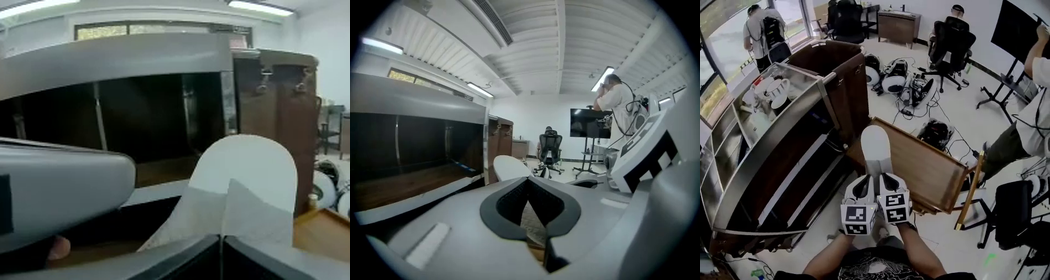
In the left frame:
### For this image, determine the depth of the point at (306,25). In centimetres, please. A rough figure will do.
276

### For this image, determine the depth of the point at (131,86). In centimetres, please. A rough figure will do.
75

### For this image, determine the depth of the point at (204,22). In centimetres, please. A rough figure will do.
334

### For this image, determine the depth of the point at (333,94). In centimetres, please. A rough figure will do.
243

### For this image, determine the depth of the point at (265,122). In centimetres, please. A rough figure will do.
43

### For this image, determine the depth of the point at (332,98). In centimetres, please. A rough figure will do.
247

